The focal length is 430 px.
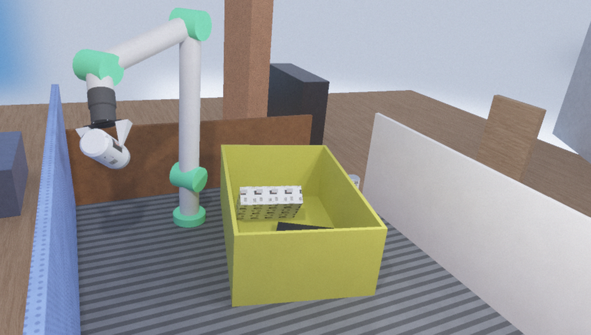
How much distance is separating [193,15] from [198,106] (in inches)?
10.64

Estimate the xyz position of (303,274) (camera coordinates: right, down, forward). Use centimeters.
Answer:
(2.1, 28.2, 112.5)

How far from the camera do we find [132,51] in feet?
3.709

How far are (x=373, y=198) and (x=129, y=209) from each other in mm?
1094

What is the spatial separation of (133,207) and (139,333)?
2.013 ft

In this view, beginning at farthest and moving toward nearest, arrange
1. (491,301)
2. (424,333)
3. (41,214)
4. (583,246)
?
(491,301), (583,246), (424,333), (41,214)

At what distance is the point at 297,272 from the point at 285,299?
0.089 metres

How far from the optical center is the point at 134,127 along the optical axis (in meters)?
1.710

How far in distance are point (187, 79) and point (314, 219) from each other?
662 millimetres

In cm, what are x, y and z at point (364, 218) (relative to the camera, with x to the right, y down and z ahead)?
(20.2, 14.9, 124.4)

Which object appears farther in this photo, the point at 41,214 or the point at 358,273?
the point at 358,273

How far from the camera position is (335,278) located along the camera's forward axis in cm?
115.3

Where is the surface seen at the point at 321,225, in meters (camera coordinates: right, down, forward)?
(0.093, 0.206, 1.527)

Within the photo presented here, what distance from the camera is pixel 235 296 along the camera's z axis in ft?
3.635

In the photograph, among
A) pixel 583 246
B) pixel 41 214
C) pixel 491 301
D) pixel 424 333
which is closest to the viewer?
pixel 41 214

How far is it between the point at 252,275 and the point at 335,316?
24.5cm

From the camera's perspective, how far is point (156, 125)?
174.4cm

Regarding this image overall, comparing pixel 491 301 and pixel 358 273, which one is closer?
pixel 358 273

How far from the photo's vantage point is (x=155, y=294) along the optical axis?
3.735ft

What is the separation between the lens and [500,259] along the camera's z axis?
1427 mm

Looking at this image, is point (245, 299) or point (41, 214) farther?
point (245, 299)

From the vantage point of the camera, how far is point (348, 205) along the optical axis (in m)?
1.375

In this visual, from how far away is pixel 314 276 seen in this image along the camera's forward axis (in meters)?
1.136
